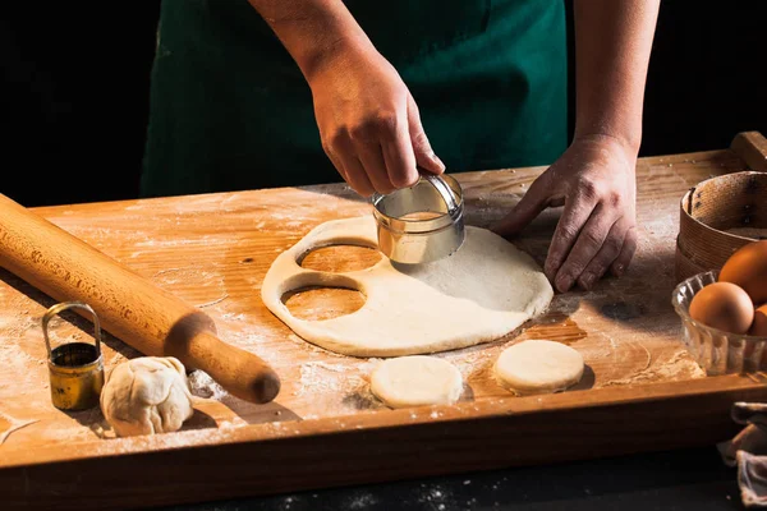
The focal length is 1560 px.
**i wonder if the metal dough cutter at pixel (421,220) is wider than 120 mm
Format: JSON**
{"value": false}

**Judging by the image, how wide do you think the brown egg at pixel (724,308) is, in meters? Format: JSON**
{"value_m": 0.048}

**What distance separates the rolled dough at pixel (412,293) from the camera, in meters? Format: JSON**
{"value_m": 1.370}

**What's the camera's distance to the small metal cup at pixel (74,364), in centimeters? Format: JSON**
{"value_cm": 123.5}

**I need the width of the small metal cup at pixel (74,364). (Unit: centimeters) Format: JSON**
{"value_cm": 4.2}

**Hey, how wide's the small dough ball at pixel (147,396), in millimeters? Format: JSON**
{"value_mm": 68}

